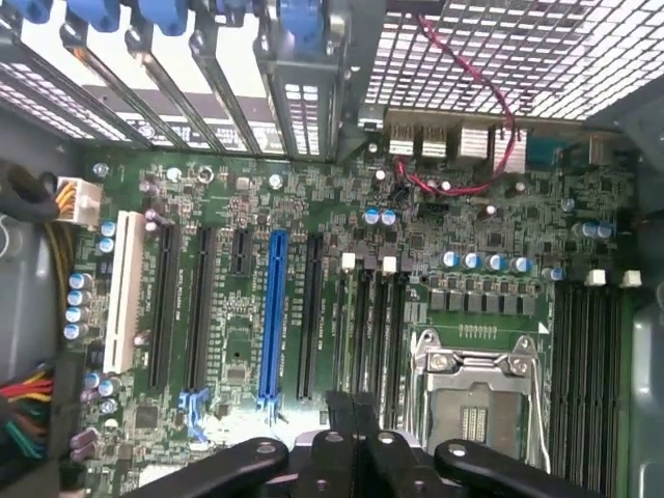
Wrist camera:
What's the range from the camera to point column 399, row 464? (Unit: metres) 0.09
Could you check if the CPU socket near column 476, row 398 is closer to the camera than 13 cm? No.
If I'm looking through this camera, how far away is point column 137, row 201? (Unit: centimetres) 23
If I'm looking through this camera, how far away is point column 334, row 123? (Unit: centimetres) 18
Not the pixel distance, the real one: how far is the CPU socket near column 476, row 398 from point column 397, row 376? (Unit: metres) 0.05
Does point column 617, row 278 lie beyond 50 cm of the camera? No.
